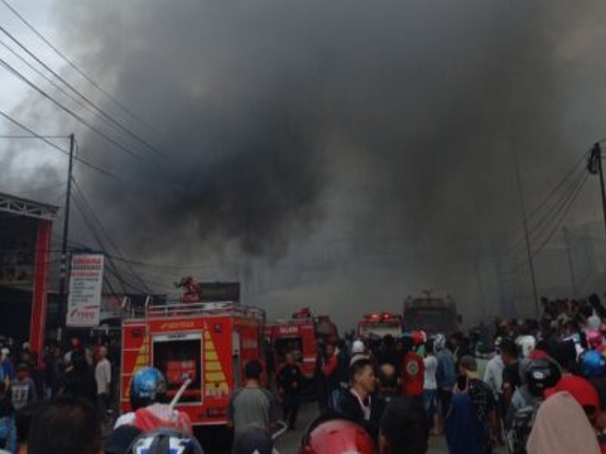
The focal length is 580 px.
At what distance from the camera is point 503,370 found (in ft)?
25.3

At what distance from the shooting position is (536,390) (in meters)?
3.83

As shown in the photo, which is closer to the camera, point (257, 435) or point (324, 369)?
point (257, 435)

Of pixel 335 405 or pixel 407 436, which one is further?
pixel 335 405

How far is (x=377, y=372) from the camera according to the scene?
6.58 metres

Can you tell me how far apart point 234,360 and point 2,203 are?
14.3m

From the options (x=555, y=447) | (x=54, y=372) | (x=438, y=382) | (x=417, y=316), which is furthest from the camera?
(x=417, y=316)

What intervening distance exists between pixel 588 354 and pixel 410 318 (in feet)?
58.1

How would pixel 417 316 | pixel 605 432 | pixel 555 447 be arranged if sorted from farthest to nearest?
pixel 417 316 > pixel 605 432 > pixel 555 447

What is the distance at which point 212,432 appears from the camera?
10.9 m

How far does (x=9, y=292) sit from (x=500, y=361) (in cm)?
2256

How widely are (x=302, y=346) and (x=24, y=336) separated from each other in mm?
15525

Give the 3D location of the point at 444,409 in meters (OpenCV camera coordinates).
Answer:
(2.55, 3.31, 10.68)

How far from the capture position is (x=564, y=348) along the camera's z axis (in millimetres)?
4990

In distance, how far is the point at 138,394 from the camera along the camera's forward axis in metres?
3.92

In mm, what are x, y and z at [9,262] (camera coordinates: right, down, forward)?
(-11545, 1423, 22173)

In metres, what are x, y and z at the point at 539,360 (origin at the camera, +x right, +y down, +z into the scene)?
(1.59, 0.90, 4.03)

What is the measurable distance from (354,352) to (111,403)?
6.14m

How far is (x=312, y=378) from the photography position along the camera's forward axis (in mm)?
17570

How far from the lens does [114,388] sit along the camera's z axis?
15.1 m

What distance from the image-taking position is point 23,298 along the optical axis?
25.7 meters

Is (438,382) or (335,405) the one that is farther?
(438,382)

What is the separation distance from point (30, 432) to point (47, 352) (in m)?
17.1
